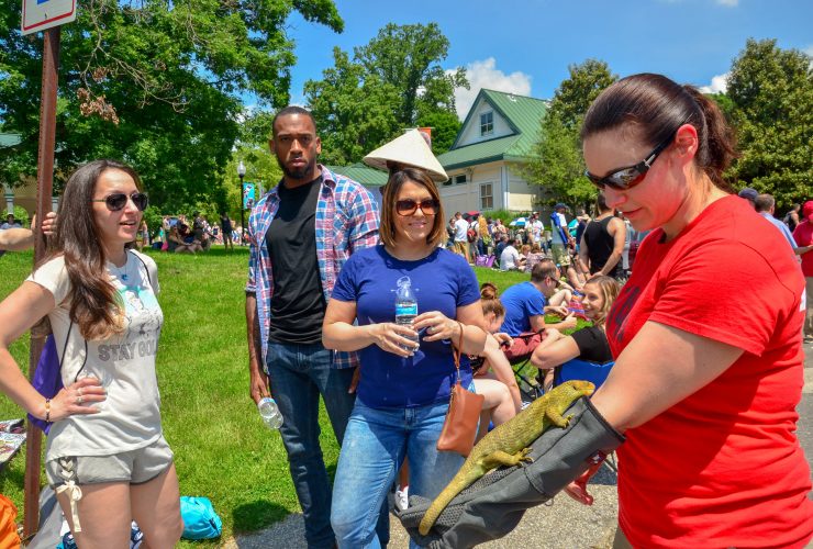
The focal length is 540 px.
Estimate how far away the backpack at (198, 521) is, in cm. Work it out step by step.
Edge pixels: (200, 496), (200, 540)
Actual span ≈ 29.9 cm
Span in pixels = 540 - 496 = 44 px
Distance from the camera = focal length · actual span / span in pixels = 540 · 29.9 / 44 = 367.0 cm
